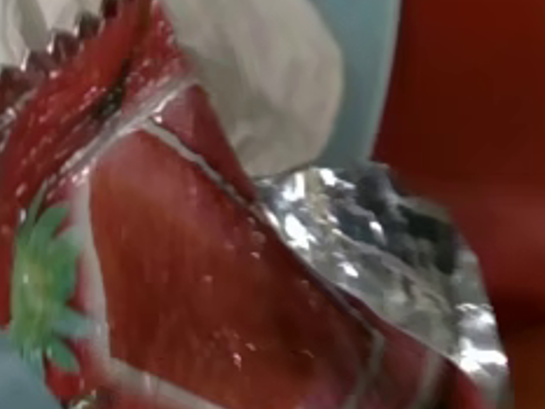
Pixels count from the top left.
* **further back: the point at [433, 108] or the point at [305, 178]:** point at [433, 108]
* **estimated depth of the point at [295, 188] (centimeters):** 9
* **real distance the point at [17, 337] to the point at [347, 335] (centimeters):** 4
